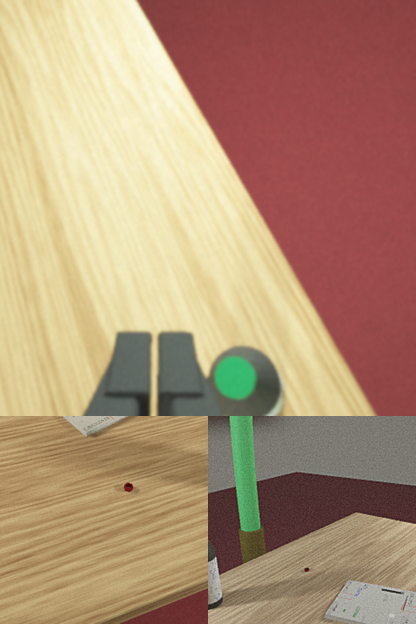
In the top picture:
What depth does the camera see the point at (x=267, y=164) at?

~1.622 m

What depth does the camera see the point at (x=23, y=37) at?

~0.836 m

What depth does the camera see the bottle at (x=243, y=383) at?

~0.359 m

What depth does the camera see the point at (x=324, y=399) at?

~0.523 m

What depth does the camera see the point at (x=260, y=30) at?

~1.857 m

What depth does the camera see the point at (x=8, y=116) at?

~0.766 m

